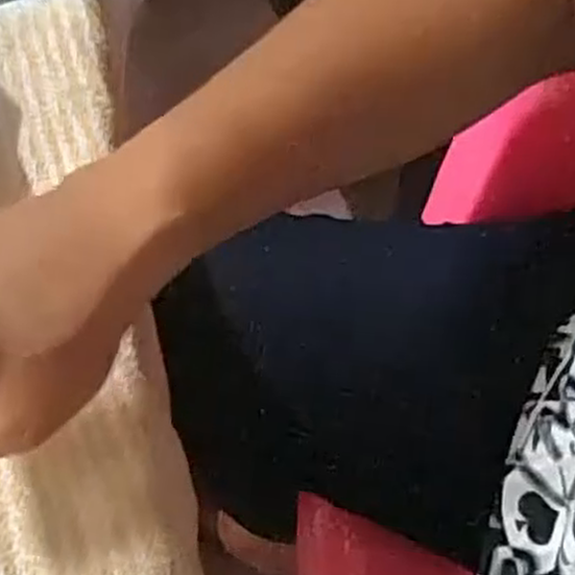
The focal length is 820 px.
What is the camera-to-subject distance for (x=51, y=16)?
1.362 ft

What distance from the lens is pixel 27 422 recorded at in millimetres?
209

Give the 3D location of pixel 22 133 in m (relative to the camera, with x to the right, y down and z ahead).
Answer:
(-0.127, -0.073, 0.382)

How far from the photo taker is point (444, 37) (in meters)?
0.282

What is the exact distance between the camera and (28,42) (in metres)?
0.406

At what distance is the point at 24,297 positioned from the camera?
0.204 metres

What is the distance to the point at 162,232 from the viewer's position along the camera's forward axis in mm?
223

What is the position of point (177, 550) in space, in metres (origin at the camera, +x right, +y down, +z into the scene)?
(-0.042, 0.100, 0.298)

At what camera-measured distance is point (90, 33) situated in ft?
1.354

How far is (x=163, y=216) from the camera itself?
225 millimetres

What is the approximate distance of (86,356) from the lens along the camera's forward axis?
0.704 feet

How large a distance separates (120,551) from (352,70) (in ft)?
0.603

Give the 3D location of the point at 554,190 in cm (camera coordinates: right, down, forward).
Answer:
(13.6, -4.8, 46.4)
